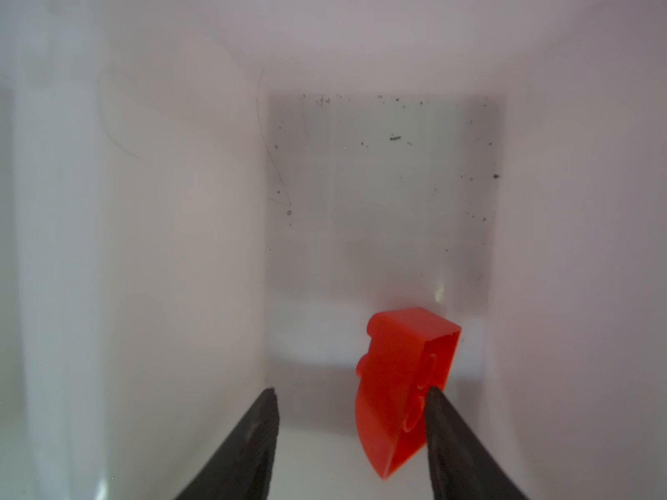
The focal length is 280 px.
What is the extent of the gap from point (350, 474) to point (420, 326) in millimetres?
87

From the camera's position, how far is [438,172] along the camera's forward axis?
116 millimetres

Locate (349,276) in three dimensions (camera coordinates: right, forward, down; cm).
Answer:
(0.8, 12.7, 1.1)

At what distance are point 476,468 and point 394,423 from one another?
33mm

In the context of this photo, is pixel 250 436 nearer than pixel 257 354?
Yes

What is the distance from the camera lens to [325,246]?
12.7 cm

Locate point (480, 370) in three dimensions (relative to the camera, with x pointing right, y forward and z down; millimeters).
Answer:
(66, 123, 50)

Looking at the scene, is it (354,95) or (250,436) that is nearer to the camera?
(250,436)

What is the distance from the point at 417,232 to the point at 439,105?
0.165 feet

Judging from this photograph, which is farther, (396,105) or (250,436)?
(396,105)

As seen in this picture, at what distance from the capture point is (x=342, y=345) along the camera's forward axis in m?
0.130

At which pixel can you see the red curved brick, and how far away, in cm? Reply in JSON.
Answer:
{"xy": [401, 390], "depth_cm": 9.2}

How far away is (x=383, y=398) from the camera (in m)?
0.096

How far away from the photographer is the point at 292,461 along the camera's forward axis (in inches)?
5.57

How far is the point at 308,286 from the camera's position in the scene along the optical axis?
5.13 inches

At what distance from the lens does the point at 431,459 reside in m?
0.086

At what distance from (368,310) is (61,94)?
0.365ft

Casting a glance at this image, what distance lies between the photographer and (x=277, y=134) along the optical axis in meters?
0.125
